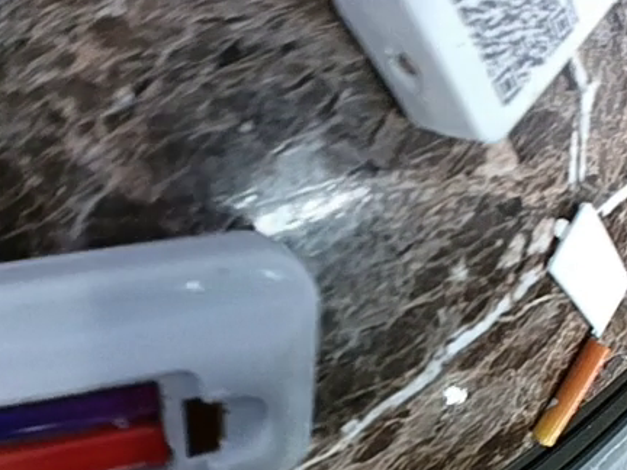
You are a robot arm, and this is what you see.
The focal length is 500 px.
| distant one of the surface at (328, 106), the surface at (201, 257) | the surface at (328, 106) |
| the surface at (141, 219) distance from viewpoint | 76 mm |
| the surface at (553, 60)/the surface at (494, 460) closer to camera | the surface at (553, 60) |
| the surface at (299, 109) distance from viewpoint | 83 mm |
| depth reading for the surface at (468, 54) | 70 mm |
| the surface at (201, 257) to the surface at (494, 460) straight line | 151 mm |
